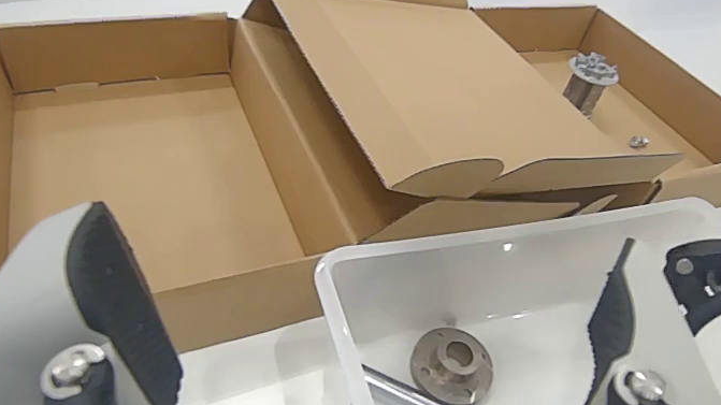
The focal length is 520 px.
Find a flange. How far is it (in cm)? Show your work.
Position in the image: (456, 360)
Endpoints: (413, 347), (490, 385)
Size in pixels = √((490 − 413)² + (385 − 347)²) = 86 px
Physical size ≈ 5.7 cm
Distance from the camera = focal length × physical size / size in pixels = 520 × 5.7 / 86 = 34.5 cm
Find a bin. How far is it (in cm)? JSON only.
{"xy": [352, 283], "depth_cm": 30.5}
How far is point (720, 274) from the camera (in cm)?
24.4
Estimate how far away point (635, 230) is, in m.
0.38
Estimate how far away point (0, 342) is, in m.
0.08
